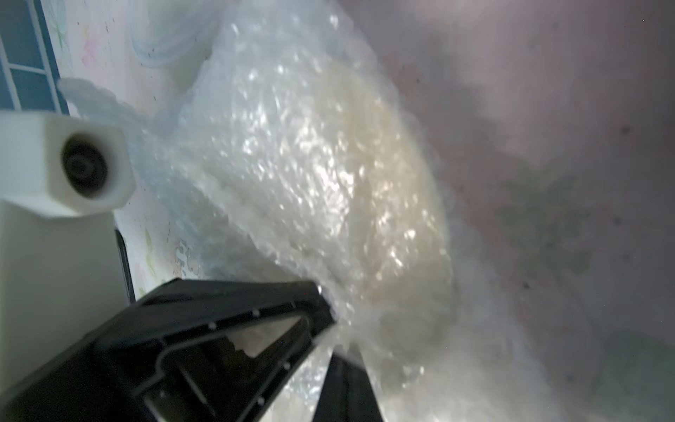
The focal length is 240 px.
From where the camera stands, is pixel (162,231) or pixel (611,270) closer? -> pixel (611,270)
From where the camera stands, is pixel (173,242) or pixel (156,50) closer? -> pixel (156,50)
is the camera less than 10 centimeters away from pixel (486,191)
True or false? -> true
